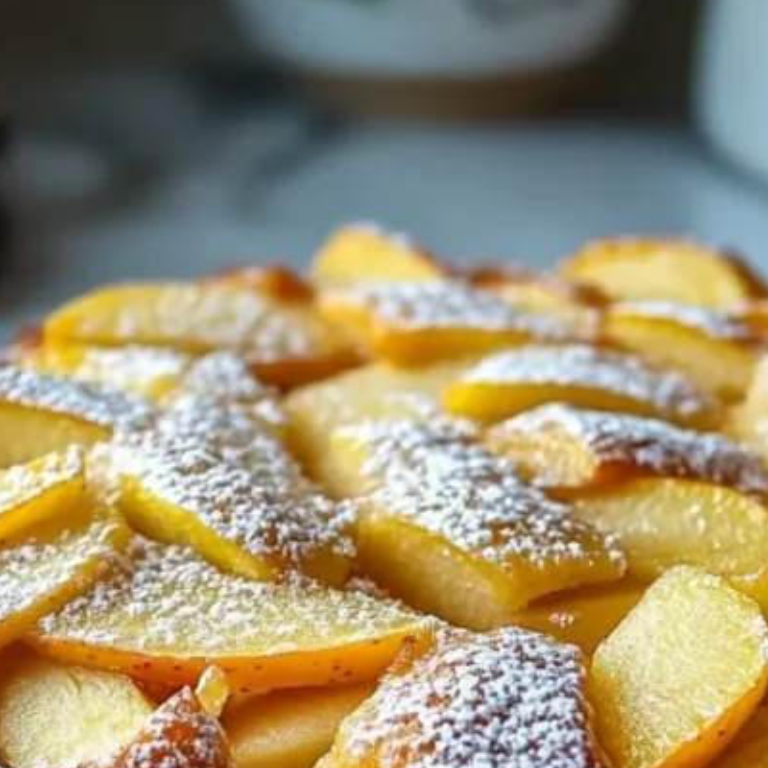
[request] Quick one: is the baked apple slice located at <225, 626> under 0.01 m wide? Format: JSON
[reply] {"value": false}
[request] How long is the baked apple slice located at <225, 626> from one end to the other? Use m. Format: JSON
[reply] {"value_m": 0.068}
[request] What's the range from the camera to the baked apple slice located at <225, 626>? Use m. Format: JSON
[reply] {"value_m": 0.602}
